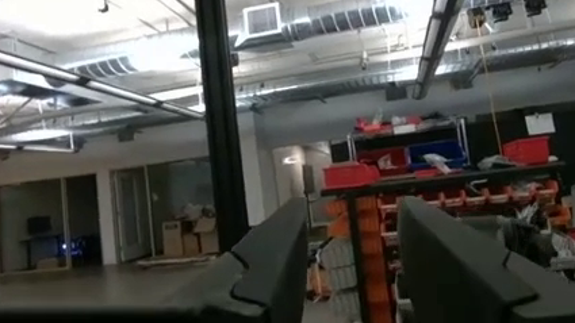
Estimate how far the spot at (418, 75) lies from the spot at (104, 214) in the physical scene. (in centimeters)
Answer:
409.9 centimeters.
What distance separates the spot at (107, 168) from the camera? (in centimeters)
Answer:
558.0 centimeters.
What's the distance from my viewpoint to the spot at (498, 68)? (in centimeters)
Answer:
471.7 centimeters.
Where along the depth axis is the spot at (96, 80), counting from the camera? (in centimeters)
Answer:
419.1 centimeters.
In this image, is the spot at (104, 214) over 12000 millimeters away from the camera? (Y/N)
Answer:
N.
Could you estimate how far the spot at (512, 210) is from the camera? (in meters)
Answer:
2.009 meters.
